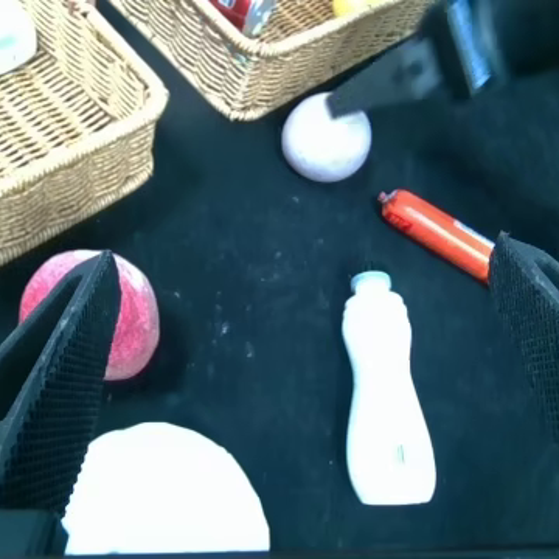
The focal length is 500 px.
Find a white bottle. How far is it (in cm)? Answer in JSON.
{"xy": [388, 443], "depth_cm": 26.7}
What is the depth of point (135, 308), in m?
0.235
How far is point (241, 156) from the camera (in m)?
0.375
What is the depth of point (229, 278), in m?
0.323
